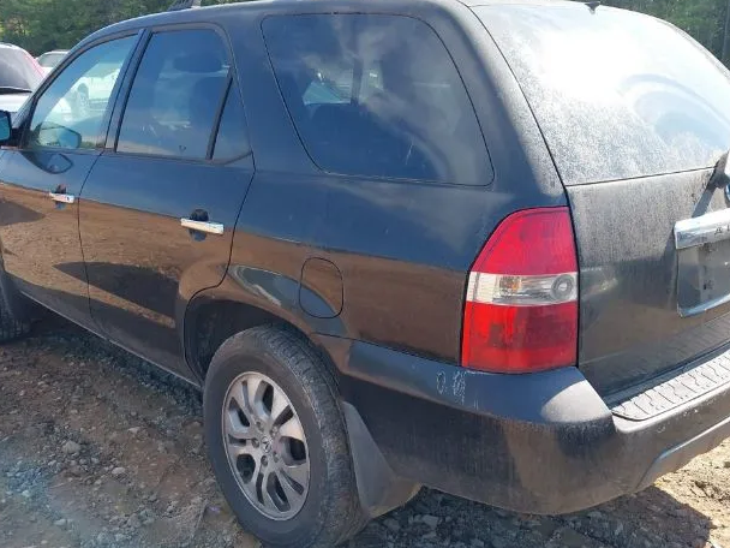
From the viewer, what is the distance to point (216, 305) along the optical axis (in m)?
2.99

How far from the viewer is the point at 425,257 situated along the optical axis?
218 cm

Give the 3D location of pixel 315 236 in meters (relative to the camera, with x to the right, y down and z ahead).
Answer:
(-0.15, -0.12, 2.45)

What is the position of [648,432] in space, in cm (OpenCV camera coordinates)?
(77, 43, 214)

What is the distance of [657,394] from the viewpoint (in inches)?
89.8

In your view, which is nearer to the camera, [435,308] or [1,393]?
[435,308]

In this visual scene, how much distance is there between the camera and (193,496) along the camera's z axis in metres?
3.24

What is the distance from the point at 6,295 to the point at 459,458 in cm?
354

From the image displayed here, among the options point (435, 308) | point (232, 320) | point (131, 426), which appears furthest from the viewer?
point (131, 426)

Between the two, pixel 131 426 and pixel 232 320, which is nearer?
pixel 232 320

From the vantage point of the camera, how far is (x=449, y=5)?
7.88ft

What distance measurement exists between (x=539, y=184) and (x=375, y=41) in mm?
788

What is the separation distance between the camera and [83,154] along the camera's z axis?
12.3ft

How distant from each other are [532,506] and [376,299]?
2.35 feet

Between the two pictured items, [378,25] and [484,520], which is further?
[484,520]

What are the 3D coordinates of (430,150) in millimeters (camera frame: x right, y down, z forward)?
(187, -350, 2263)

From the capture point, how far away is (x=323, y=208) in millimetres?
2455

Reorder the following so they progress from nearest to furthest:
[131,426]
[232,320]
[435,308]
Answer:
1. [435,308]
2. [232,320]
3. [131,426]

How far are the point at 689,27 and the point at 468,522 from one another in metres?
47.0

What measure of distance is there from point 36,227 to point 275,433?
2117mm

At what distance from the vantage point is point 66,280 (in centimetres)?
398

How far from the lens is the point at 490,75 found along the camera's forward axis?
2.21 metres

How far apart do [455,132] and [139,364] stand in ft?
10.00
